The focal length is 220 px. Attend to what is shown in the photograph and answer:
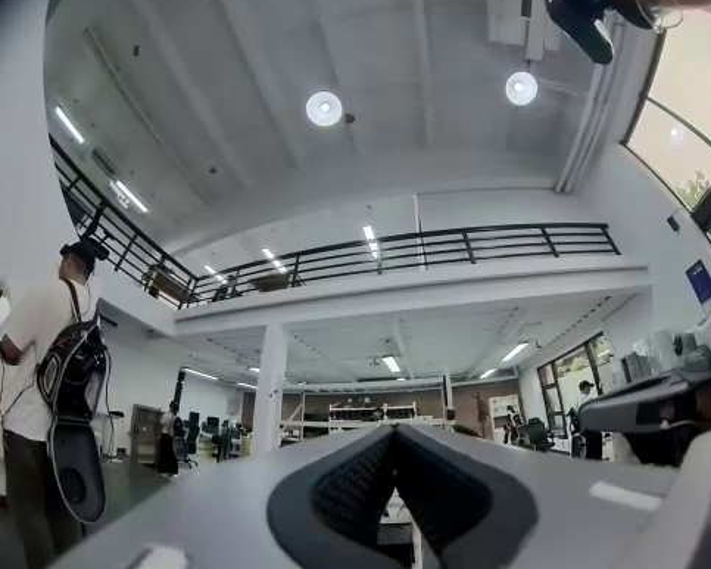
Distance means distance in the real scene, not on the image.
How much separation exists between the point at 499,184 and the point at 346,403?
25.445 feet

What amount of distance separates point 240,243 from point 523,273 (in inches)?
295.70

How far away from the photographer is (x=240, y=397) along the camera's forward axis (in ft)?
23.946

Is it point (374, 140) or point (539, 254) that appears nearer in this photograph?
point (539, 254)

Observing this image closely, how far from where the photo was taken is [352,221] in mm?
6433

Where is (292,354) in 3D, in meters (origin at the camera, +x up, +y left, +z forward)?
(-1.518, 1.440, 4.794)

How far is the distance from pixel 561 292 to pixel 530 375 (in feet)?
18.121

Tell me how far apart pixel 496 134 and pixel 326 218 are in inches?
186.68

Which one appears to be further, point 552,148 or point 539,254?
point 552,148

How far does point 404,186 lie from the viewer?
4045mm

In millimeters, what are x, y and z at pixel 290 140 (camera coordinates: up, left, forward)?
(3232, 1523, 4715)

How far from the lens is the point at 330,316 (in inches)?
106.74

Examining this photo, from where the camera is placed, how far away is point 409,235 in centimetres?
328.0

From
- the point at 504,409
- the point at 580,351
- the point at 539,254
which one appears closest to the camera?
the point at 539,254

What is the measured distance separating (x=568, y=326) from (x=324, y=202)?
5861 mm

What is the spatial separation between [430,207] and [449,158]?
1406mm

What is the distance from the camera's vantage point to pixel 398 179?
13.853 ft

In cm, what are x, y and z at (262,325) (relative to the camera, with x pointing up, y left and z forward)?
(-52.5, 127.8, 297.6)

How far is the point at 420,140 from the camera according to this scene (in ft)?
14.664

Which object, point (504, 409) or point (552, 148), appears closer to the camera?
point (552, 148)

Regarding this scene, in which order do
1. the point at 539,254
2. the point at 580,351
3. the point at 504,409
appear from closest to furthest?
the point at 539,254 → the point at 580,351 → the point at 504,409

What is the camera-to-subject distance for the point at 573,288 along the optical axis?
1969 mm

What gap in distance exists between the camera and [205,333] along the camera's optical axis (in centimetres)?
335.8
